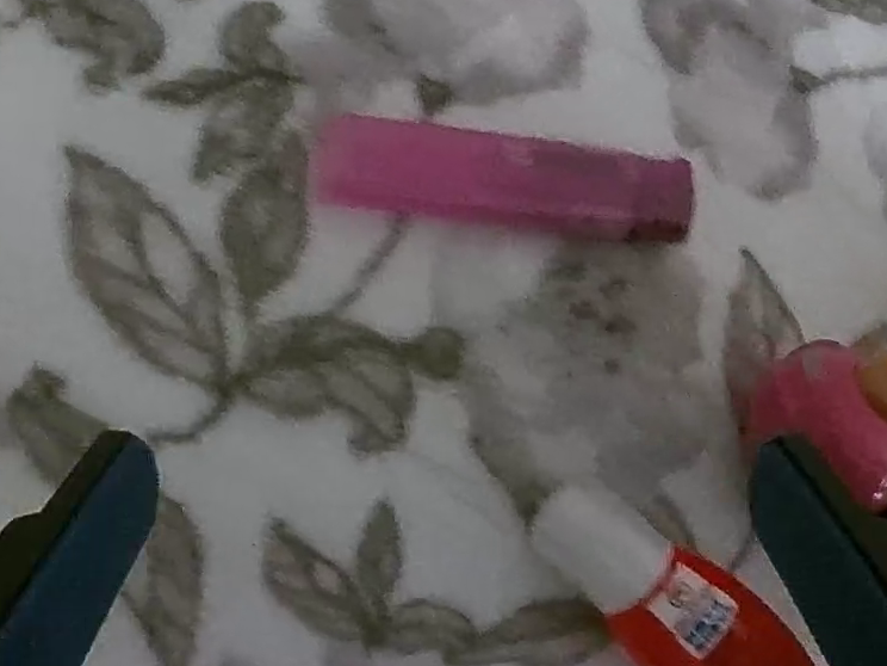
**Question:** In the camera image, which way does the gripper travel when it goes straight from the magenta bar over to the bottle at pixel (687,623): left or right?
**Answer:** right

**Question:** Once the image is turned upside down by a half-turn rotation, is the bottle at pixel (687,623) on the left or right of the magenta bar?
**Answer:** left

